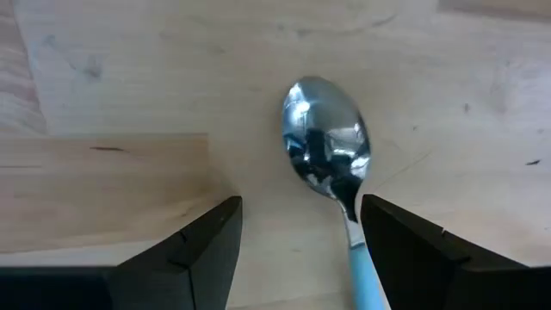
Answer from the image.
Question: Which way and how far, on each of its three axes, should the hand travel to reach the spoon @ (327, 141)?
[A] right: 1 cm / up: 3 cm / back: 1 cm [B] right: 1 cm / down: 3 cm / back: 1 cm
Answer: [A]

